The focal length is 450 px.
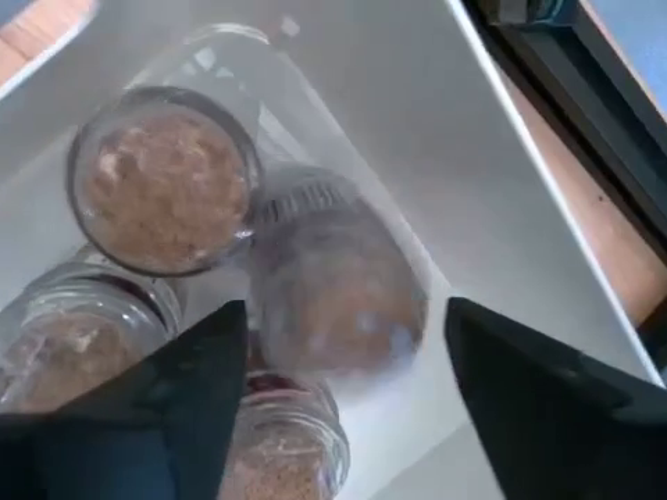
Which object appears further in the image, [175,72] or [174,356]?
[175,72]

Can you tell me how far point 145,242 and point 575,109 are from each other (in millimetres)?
154

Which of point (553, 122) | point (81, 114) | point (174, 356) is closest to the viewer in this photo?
point (174, 356)

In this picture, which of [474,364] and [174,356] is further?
[474,364]

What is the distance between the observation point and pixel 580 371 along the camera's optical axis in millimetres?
73

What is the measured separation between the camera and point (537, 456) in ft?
0.247

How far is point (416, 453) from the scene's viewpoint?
7.23 inches

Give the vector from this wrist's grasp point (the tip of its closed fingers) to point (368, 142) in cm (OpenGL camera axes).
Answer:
(0.9, 5.3, -3.6)

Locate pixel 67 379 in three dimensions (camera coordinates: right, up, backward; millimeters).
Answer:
(-56, -28, -91)

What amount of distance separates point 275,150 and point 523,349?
0.097 m

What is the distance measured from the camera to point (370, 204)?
5.98 inches

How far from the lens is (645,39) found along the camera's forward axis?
169mm

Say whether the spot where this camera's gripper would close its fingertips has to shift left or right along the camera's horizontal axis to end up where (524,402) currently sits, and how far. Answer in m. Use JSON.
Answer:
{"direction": "right", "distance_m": 0.030}

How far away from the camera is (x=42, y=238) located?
0.137m

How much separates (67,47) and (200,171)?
0.080 m

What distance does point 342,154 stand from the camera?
0.152m

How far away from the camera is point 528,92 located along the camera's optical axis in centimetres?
16.1

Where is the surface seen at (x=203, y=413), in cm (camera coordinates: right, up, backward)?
(-2.1, -2.7, -7.3)

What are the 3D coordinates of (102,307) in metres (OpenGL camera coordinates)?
(-0.048, -0.012, -0.091)

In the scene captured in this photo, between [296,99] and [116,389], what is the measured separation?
4.26 inches

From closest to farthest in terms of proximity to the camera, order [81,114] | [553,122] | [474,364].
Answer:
[474,364] → [81,114] → [553,122]

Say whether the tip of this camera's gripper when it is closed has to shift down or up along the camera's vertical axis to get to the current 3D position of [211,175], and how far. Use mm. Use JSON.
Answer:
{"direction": "up", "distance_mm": 33}

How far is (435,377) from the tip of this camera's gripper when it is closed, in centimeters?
8.3

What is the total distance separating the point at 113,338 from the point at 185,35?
9.6cm

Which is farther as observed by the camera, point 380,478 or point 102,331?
point 380,478

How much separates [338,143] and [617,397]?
0.109 metres

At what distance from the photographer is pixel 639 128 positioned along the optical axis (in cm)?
17.3
